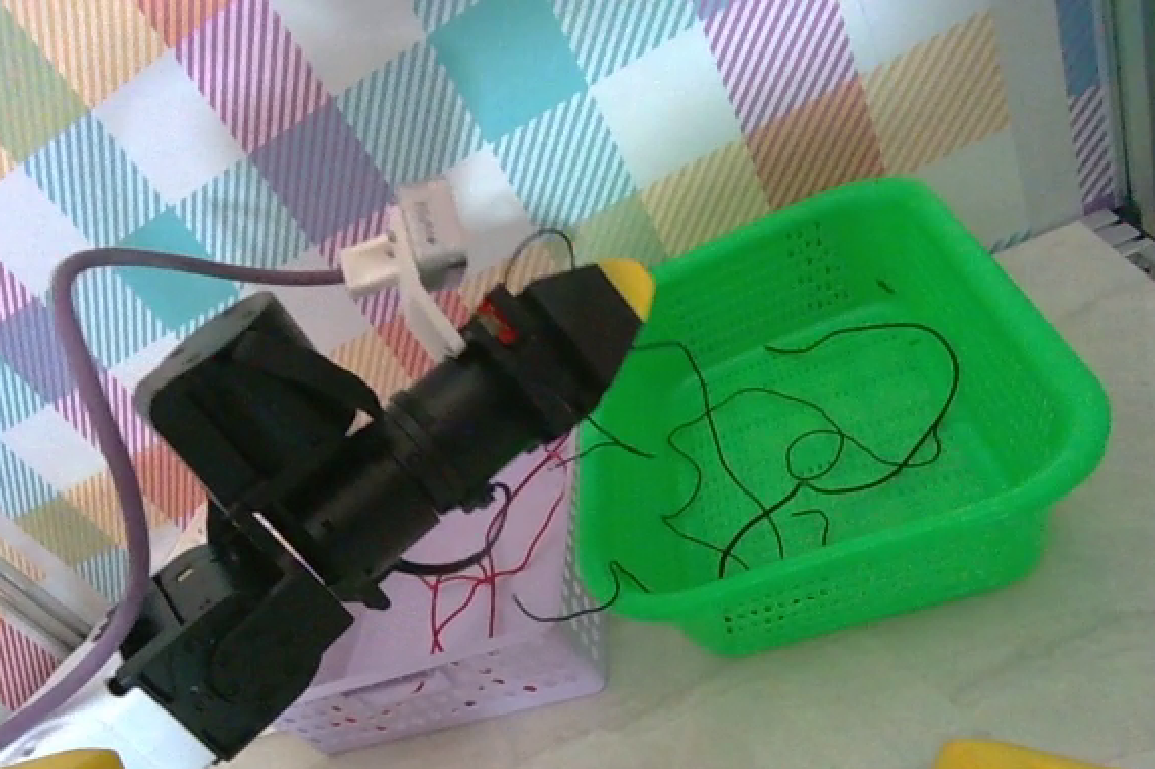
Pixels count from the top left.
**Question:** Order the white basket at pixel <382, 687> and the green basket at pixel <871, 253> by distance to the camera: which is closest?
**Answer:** the white basket

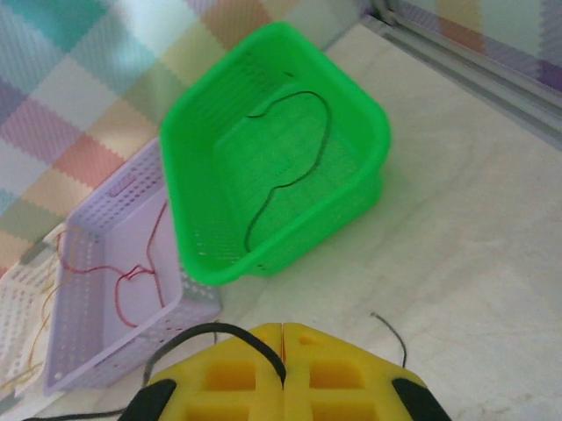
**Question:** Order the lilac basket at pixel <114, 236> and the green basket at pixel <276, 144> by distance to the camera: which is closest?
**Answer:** the green basket

